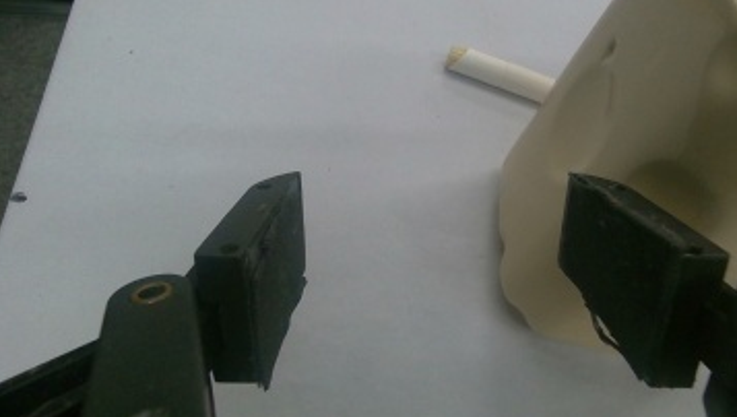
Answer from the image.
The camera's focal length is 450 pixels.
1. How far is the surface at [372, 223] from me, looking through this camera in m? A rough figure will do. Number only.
0.17
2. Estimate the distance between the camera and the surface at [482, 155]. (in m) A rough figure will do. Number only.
0.19
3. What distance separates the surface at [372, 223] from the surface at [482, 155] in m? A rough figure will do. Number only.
0.06
